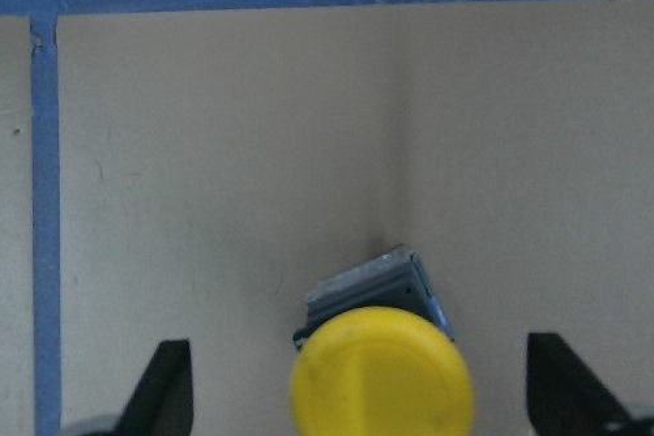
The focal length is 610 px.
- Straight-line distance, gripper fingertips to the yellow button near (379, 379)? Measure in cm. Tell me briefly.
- 3.3 cm, roughly.
